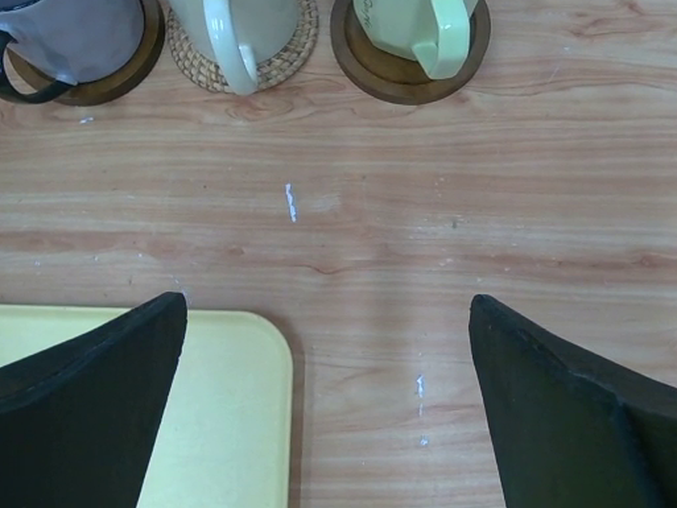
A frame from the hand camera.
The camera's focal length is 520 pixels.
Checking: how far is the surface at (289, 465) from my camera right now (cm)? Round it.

31

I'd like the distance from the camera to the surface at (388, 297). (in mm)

325

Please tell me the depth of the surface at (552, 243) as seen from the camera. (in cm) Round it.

33

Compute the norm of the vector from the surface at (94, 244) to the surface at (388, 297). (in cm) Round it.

20

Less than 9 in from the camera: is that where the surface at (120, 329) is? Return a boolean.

True

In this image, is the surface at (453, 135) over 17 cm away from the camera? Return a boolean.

True

